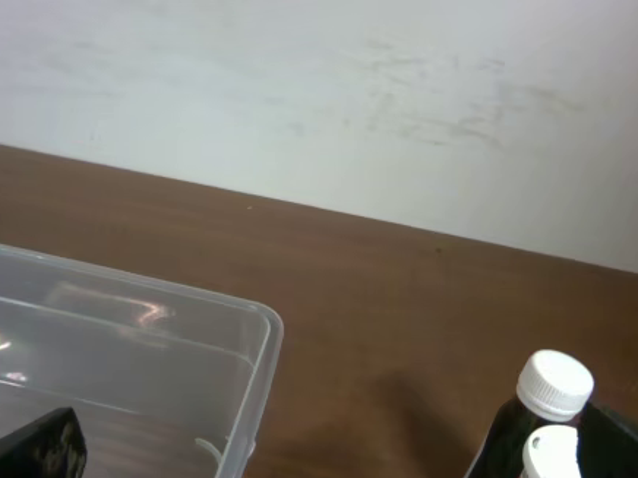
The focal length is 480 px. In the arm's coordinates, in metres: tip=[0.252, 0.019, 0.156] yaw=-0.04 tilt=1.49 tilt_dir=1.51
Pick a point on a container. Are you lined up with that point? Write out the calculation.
Container: pixel (3, 334)
Spot straight below the gripper: below the image
Offset right in the image ≈ -0.167 m
Offset up in the image ≈ 0.158 m
Image right, in the arm's axes = (cos(yaw), sin(yaw)) = (cos(-0.04), sin(-0.04)) = (0.999, -0.040)
Image up, in the arm's axes = (-sin(yaw), cos(yaw)) = (0.040, 0.999)
Move = offset right × image right + offset up × image up = -0.167 × (0.999, -0.040) + 0.158 × (0.040, 0.999) = (-0.161, 0.165) m
New position = tip + move = (0.252, 0.019) + (-0.161, 0.165) = (0.091, 0.184) m
Distance to move = √((-0.161)² + 0.165²) = 0.231 m
Lined up (within 0.02 m)? 0.231 ≥ 0.02, so no
